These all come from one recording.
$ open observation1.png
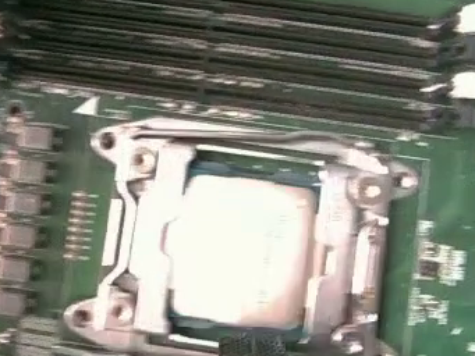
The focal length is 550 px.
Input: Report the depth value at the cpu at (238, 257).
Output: Approx. 6.7 in
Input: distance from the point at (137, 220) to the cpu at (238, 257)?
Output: Approx. 1.4 in
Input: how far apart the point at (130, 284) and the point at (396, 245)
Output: Approx. 3.3 in
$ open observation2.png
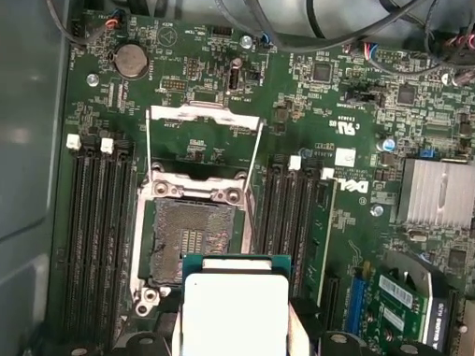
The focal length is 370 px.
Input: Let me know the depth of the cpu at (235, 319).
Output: Approx. 5.7 in
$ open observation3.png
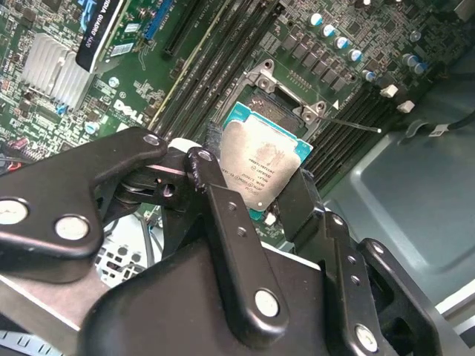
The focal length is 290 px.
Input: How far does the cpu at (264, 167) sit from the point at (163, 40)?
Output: Approx. 5.7 in
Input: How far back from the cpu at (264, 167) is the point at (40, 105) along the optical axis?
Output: Approx. 3.9 in
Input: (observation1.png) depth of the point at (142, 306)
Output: Approx. 6.9 in
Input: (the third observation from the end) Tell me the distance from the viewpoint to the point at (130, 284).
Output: Approx. 6.9 in
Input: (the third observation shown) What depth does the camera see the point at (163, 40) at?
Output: Approx. 8.8 in
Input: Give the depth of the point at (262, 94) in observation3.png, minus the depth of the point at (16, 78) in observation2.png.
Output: 2.7 in
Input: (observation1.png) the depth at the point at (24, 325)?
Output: Approx. 6.9 in
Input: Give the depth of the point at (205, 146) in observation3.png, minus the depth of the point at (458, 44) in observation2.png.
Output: -4.7 in
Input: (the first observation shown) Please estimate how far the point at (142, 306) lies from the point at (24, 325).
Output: Approx. 1.5 in
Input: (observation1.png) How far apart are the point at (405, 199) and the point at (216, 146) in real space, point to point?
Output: Approx. 2.5 in
